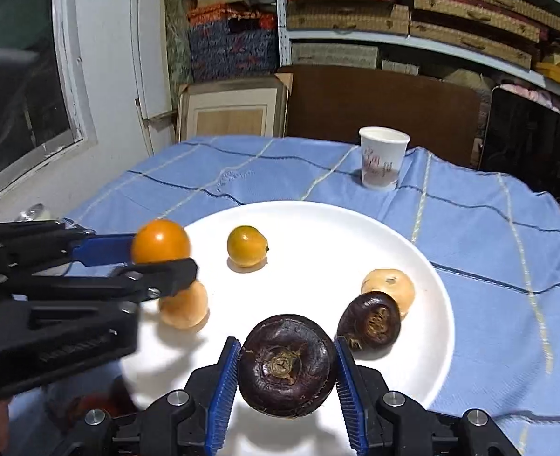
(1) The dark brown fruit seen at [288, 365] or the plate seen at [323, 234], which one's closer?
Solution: the dark brown fruit
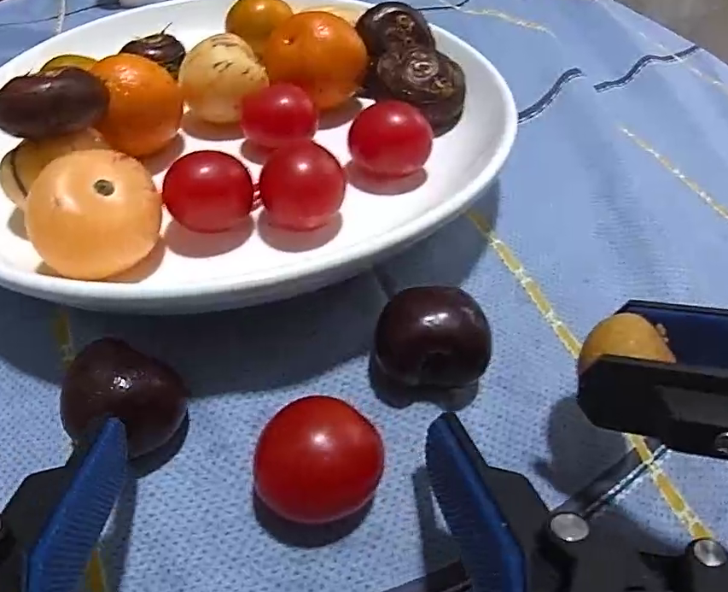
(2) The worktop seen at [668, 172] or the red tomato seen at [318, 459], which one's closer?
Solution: the red tomato
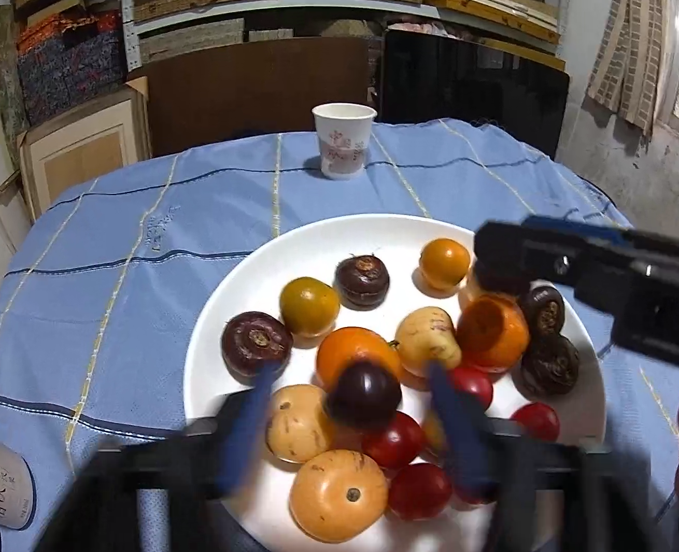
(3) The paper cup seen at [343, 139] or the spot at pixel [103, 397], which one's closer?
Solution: the spot at pixel [103, 397]
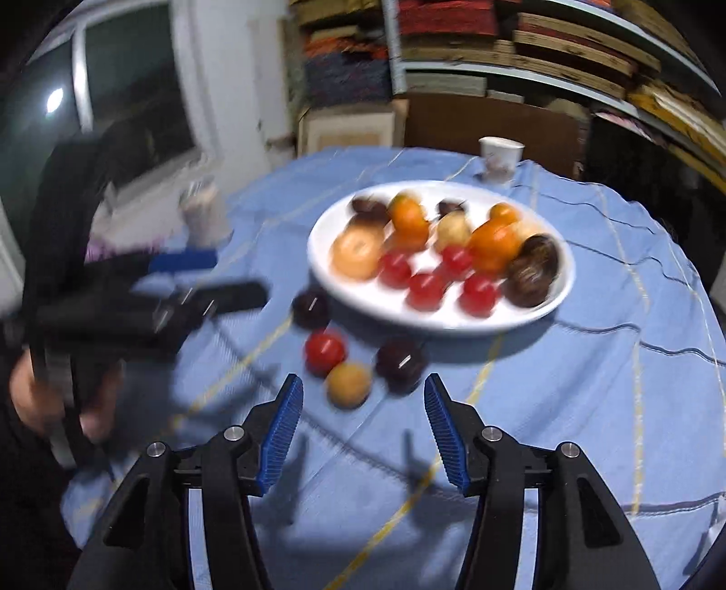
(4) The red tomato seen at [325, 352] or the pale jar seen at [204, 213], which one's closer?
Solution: the red tomato
